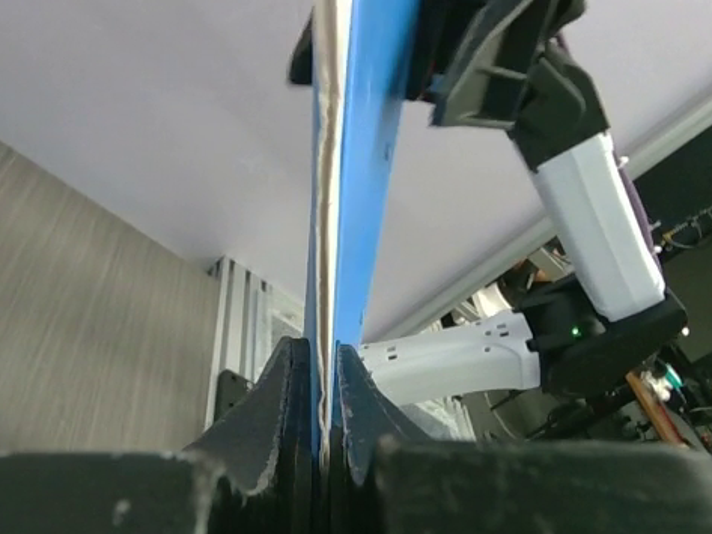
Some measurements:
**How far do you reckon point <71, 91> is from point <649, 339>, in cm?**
64.8cm

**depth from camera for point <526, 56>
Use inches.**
10.8in

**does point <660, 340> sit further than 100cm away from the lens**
nope

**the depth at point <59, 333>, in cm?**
54.6cm

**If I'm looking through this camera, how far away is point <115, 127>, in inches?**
27.6in

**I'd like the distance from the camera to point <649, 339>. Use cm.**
49.2cm

